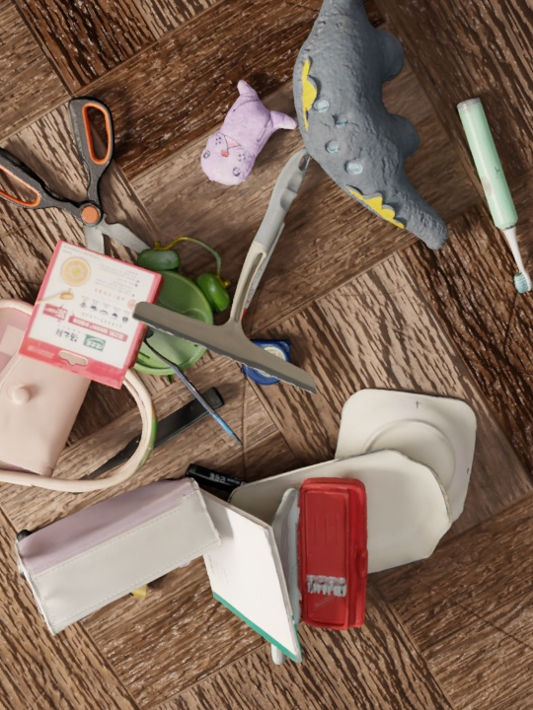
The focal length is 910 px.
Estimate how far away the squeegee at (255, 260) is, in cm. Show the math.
Edge pixels: (302, 149), (301, 389)
Physical size: about 26.2 cm
Size in pixels = sqrt((302 - 301)^2 + (389 - 149)^2) = 240 px
Distance = focal length * physical size / size in pixels = 910 * 26.2 / 240 = 99.3 cm
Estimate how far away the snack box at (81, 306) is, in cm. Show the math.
Edge pixels: (111, 257), (71, 372)
Physical size: about 12.7 cm
Size in pixels = sqrt((111 - 71)^2 + (372 - 257)^2) = 122 px
Distance = focal length * physical size / size in pixels = 910 * 12.7 / 122 = 94.7 cm
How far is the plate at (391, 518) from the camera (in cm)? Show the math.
Edge pixels: (248, 513), (429, 469)
Physical size: about 21.4 cm
Size in pixels = sqrt((429 - 248)^2 + (513 - 469)^2) = 186 px
Distance = focal length * physical size / size in pixels = 910 * 21.4 / 186 = 104.7 cm
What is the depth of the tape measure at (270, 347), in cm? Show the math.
Edge pixels: (245, 375), (289, 342)
Physical size: about 6.3 cm
Size in pixels = sqrt((289 - 245)^2 + (375 - 342)^2) = 55 px
Distance = focal length * physical size / size in pixels = 910 * 6.3 / 55 = 104.2 cm
